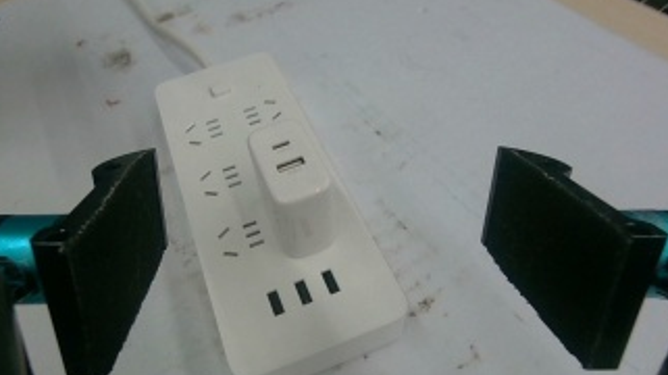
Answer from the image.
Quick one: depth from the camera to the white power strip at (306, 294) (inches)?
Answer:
8.5 in.
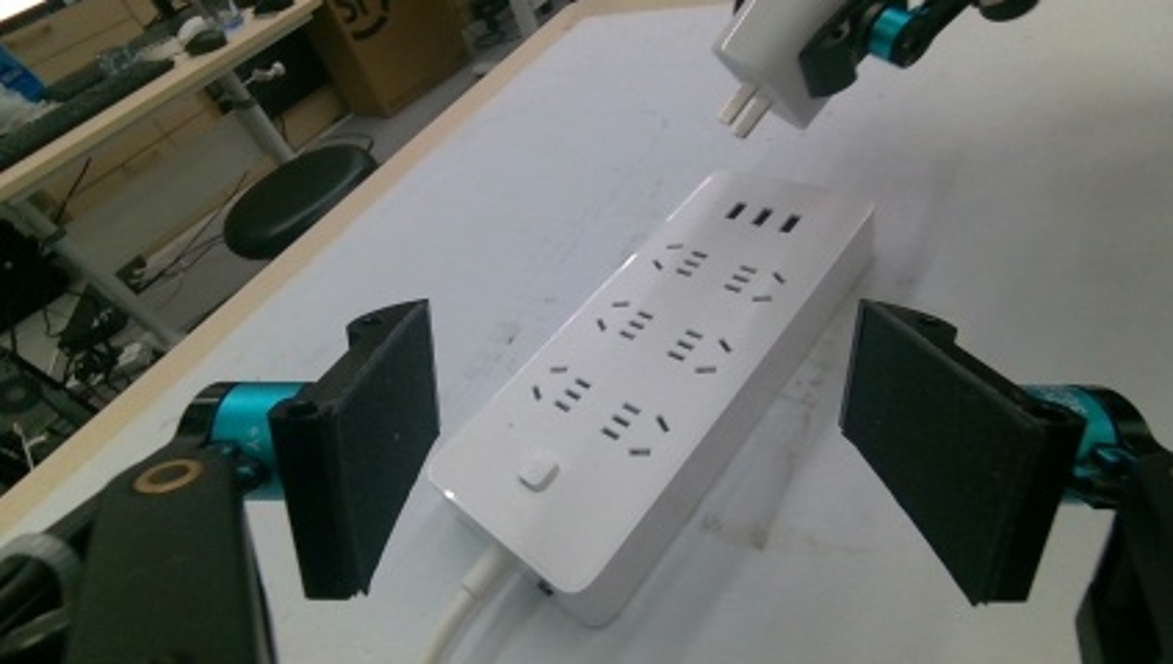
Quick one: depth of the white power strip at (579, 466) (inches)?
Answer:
8.5 in.
